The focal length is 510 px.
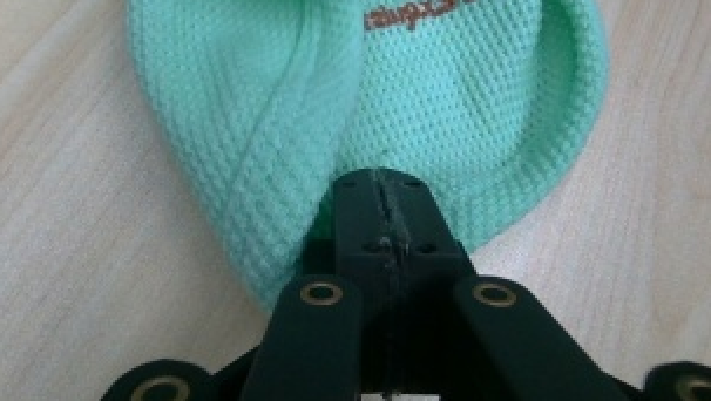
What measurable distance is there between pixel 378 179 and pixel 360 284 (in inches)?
1.05

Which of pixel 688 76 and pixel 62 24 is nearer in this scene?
pixel 62 24

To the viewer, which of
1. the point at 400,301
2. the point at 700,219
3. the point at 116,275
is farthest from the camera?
the point at 700,219

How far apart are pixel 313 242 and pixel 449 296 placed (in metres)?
0.03

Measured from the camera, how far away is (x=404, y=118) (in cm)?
10.4

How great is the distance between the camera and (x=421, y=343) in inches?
3.04

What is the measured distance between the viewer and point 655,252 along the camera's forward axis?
0.13 m

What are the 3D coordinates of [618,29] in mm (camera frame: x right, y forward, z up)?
(76, 148, 50)

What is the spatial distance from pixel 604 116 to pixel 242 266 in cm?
10.6

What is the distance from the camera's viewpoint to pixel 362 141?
0.333 ft

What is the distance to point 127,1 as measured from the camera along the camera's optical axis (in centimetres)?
10.8

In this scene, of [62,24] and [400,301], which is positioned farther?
[62,24]

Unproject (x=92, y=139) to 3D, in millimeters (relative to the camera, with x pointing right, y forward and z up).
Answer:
(-58, 110, 14)

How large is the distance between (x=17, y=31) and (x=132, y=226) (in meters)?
0.05

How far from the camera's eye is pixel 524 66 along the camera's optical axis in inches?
4.43

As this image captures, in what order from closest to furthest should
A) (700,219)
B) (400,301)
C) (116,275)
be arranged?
(400,301) < (116,275) < (700,219)

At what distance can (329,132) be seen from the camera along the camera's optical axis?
9.3 centimetres

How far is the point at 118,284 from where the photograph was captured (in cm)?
10.4

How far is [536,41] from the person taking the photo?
0.378 feet

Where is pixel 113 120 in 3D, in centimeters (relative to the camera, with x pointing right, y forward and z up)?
(-5.5, 11.2, 1.8)

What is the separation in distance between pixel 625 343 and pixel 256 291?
90 mm

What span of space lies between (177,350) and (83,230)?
32 millimetres

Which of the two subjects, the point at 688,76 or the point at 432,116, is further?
the point at 688,76
